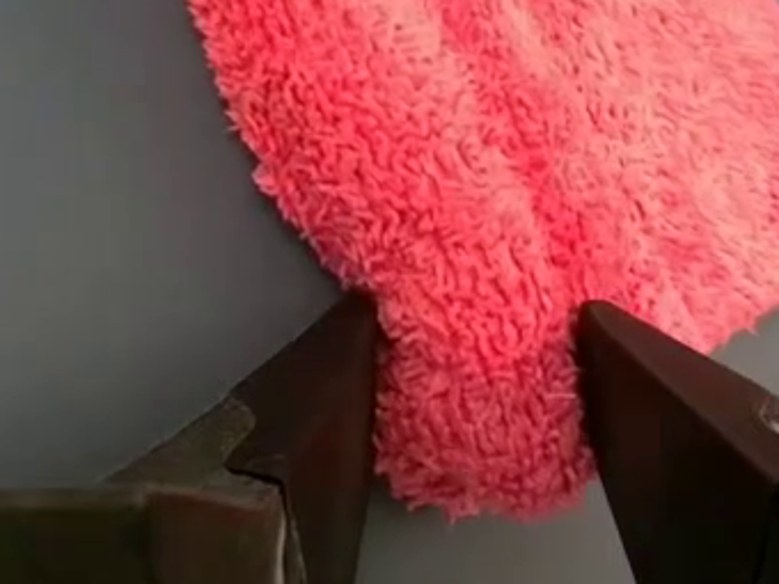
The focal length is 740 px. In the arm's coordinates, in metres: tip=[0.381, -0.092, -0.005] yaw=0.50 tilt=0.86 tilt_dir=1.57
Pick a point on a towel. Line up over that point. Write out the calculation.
Towel: at (553, 127)
Going straight down, the gripper lands at: (478, 341)
Gap right in the picture ≈ 0.005 m
Gap up in the picture ≈ 0.030 m
Picture right, in the arm's axes = (cos(yaw), sin(yaw)) = (cos(0.50), sin(0.50)) = (0.878, 0.479)
Picture up, in the arm's axes = (-sin(yaw), cos(yaw)) = (-0.479, 0.878)
Move = gap right × picture right + gap up × picture up = 0.005 × (0.878, 0.479) + 0.030 × (-0.479, 0.878) = (-0.010, 0.029) m
Target = tip + move = (0.381, -0.092) + (-0.010, 0.029) = (0.371, -0.063) m
Length of the move = √((-0.010)² + 0.029²) = 0.031 m
Already lined up (within 0.02 m)? 0.031 ≥ 0.02, so no
